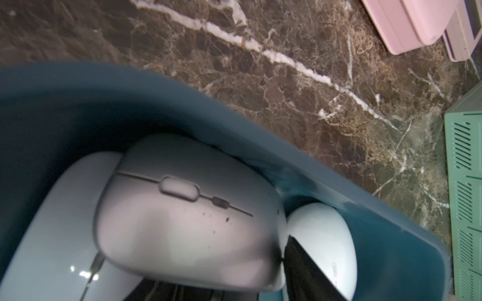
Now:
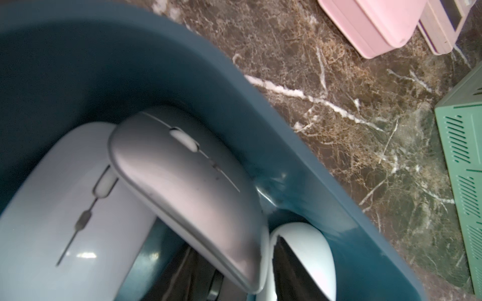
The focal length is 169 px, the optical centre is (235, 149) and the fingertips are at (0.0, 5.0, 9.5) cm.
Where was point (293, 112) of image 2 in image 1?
[319, 99]
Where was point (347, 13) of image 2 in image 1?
[384, 3]
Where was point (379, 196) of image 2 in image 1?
[386, 193]
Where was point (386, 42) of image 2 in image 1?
[418, 38]
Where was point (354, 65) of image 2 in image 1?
[379, 59]
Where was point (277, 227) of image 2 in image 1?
[292, 212]
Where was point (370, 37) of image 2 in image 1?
[402, 31]
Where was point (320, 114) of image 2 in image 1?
[344, 104]
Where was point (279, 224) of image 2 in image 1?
[296, 209]
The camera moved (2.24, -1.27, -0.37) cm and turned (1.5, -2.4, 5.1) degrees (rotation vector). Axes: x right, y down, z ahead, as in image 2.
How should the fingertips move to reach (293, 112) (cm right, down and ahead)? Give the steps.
Match in image 1: (319, 99)
Lens distortion: small
Corrected for the turn = (319, 99) rotated by (-1.5, 2.4, -5.1) degrees = (323, 95)
Shift in x = 323 - 293 = 30 px
Pixels from centre = 323 - 235 = 88 px
Depth = (focal length · move right - pixels from centre · move ahead) / shift = (169 · 2.24 - 88 · (-0.37)) / 30 = (378.56 - (-32.56)) / 30 = 411.12 / 30 = 13.7 cm
Right of the camera ≈ 4.7 cm
Down from the camera ≈ -2.8 cm
Offset = (right, down, depth) - fingertips = (4.7, -2.8, 13.7) - (0.0, 5.0, 9.5) = (4.7, -7.8, 4.2) cm
Would the fingertips close on that exact spot? no
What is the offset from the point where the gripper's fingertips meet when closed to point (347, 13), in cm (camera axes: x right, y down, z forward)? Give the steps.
Match in image 1: (384, 3)
Lens distortion: small
Corrected for the turn = (384, 3) rotated by (-1.5, 2.4, -5.1) degrees = (380, -8)
Shift in x = 380 - 347 = 33 px
Pixels from centre = 380 - 235 = 145 px
Depth = (focal length · move right - pixels from centre · move ahead) / shift = (169 · 2.24 - 145 · (-0.37)) / 33 = (378.56 - (-53.65)) / 33 = 432.21 / 33 = 13.1 cm
Right of the camera ≈ 8.8 cm
Down from the camera ≈ -9.9 cm
Offset = (right, down, depth) - fingertips = (8.8, -9.9, 13.1) - (0.0, 5.0, 9.5) = (8.8, -14.9, 3.6) cm
Would the fingertips close on that exact spot? no
